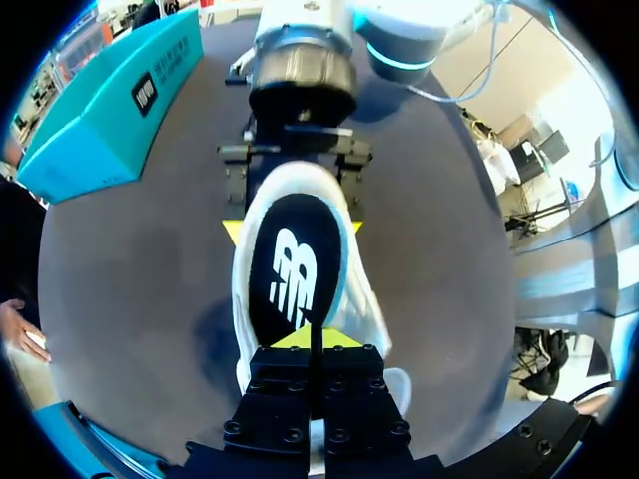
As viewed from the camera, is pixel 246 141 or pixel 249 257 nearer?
pixel 249 257

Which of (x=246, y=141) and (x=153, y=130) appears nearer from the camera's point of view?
(x=246, y=141)

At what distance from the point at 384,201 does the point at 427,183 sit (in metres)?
0.094

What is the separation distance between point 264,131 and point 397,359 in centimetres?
27.8

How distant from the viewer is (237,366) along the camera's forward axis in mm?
179

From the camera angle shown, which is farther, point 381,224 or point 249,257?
point 381,224

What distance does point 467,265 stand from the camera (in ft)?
0.868

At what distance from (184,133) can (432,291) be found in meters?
0.408

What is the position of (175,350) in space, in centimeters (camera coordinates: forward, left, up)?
(17.0, 15.6, -11.6)

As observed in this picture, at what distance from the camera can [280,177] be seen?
111mm

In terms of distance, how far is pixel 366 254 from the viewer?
0.236 metres

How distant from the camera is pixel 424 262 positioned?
249 millimetres

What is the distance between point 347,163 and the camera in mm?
166

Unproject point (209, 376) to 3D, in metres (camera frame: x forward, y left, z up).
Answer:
(0.172, 0.116, -0.142)

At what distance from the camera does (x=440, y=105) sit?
1.192 ft

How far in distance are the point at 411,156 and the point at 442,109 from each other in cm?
24.4

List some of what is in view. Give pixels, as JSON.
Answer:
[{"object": "black insole", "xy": [292, 270]}]

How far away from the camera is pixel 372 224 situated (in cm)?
24.7
